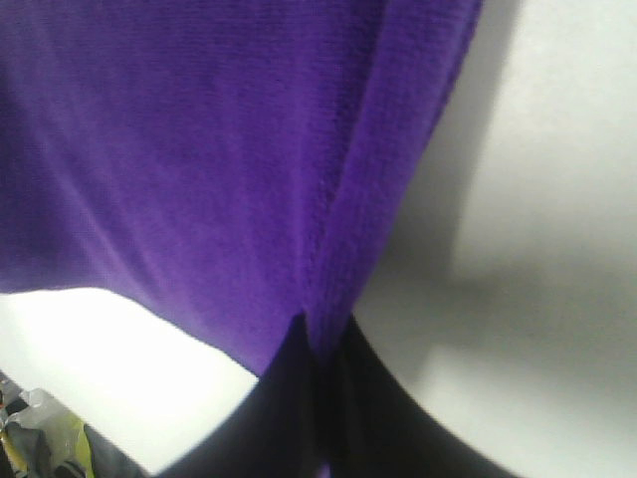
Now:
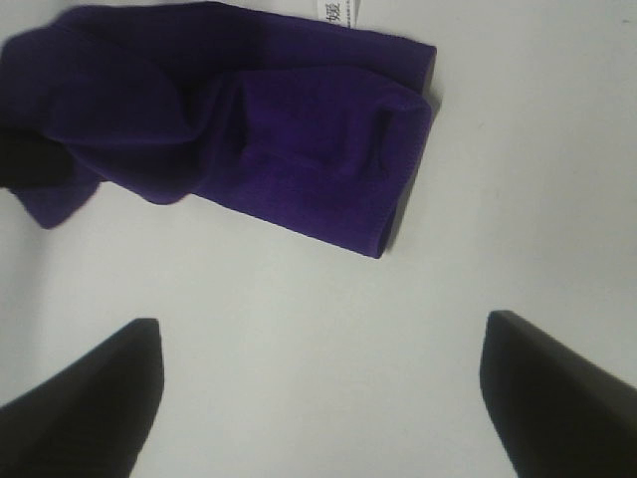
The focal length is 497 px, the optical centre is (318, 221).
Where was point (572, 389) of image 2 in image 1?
on the gripper
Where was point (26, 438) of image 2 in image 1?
on the gripper
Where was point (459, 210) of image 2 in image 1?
out of view
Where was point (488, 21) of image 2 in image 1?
out of view
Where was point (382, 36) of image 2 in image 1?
out of view
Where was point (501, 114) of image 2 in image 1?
out of view
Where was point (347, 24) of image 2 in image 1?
out of view
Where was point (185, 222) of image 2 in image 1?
out of view
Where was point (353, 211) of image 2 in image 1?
out of view
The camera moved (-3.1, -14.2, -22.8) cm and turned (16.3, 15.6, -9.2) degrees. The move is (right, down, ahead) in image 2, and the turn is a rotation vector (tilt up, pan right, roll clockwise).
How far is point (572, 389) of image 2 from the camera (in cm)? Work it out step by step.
Same point in image 1: it moves with the camera, so can't triangulate
Estimated depth ≈ 8.4 cm
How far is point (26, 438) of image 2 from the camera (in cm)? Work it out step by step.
Same point in image 1: it moves with the camera, so can't triangulate
Estimated depth ≈ 7.0 cm
